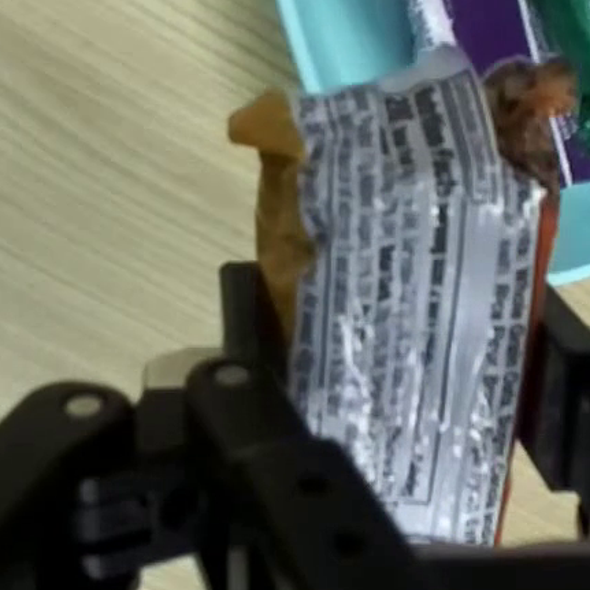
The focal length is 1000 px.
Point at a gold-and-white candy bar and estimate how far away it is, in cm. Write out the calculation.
Position in the image: (407, 310)
Edge pixels: (264, 272), (532, 305)
Apparent span = √((532 − 264)² + (305 − 272)²) = 270 px
Actual span ≈ 3.8 cm
Depth = focal length × actual span ÷ apparent span = 1000 × 3.8 ÷ 270 = 14.1 cm
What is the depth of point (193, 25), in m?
0.253
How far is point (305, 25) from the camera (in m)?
0.242
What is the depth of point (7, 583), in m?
0.095
